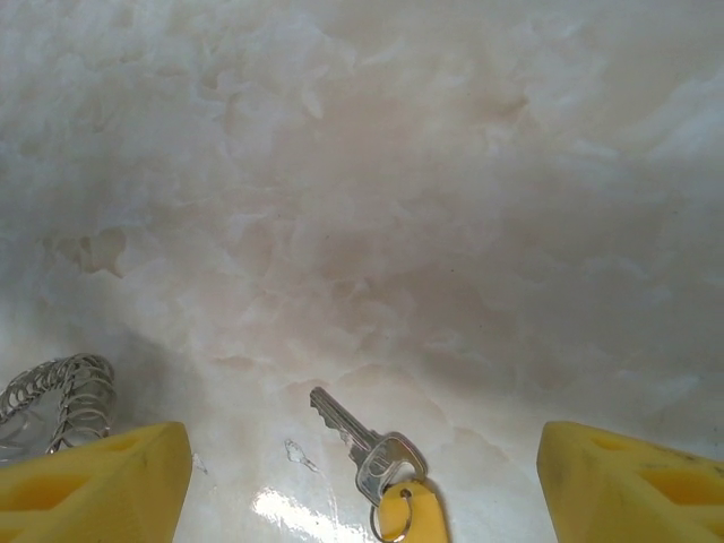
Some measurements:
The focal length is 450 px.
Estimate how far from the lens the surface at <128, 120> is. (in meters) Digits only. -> 0.253
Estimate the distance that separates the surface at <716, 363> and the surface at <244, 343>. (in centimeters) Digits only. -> 16.7
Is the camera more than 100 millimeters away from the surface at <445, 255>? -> Yes.
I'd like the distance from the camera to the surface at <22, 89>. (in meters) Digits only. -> 0.310
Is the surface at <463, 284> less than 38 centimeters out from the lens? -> Yes.
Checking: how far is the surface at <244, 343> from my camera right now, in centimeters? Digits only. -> 19.4
